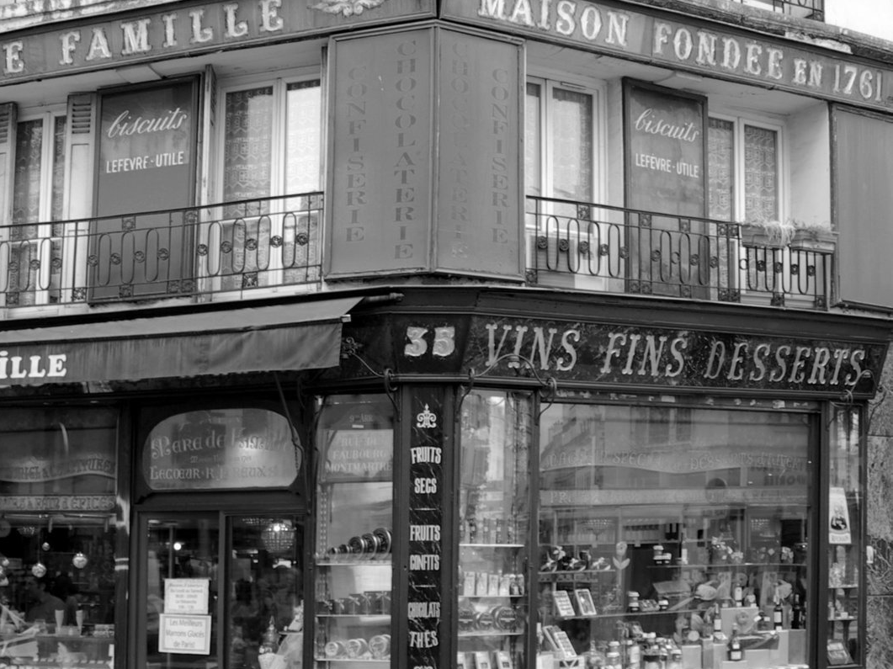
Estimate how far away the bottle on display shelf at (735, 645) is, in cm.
1303.9
